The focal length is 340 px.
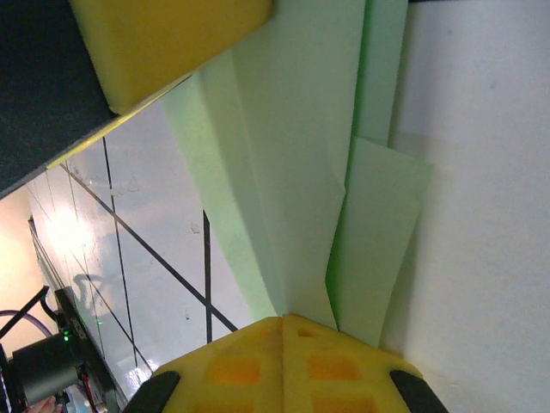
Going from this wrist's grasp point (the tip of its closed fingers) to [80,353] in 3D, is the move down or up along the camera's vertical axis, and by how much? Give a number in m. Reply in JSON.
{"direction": "down", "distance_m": 0.128}

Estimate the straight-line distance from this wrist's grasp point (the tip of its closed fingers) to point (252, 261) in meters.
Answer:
0.022

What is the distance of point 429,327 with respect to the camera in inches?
2.50

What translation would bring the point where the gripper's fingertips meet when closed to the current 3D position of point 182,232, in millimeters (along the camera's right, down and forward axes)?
(-38, -26, 41)

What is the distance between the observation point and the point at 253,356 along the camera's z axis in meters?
0.071

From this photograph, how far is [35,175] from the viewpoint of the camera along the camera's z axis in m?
0.065

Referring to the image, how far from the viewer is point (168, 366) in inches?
2.61

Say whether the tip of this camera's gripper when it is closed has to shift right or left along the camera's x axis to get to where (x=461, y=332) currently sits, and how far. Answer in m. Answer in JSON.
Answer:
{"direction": "right", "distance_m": 0.031}

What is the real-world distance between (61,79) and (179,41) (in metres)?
0.020

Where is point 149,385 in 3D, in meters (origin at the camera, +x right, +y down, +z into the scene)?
(-0.023, 0.032, 0.061)

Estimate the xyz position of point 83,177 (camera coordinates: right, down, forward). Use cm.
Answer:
(-13.1, -2.2, 23.2)

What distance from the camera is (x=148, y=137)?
137mm

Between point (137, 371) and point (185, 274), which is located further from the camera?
point (137, 371)

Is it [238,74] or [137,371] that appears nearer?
[238,74]

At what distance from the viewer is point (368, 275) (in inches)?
2.79

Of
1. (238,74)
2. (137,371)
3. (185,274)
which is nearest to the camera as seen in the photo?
(238,74)

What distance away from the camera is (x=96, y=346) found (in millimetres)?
370

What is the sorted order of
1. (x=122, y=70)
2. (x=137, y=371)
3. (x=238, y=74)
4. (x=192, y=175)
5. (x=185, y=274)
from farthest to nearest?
(x=137, y=371) > (x=185, y=274) > (x=192, y=175) > (x=238, y=74) > (x=122, y=70)

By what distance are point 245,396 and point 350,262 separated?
33 millimetres

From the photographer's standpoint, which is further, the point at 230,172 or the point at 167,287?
the point at 167,287

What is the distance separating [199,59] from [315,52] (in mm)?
23

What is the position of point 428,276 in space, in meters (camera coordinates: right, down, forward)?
(0.028, 0.012, 0.061)

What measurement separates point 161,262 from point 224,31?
0.397ft

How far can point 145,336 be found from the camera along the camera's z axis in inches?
8.32

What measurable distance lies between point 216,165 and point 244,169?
1.4 centimetres

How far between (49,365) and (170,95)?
0.390m

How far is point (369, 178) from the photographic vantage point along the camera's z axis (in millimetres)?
65
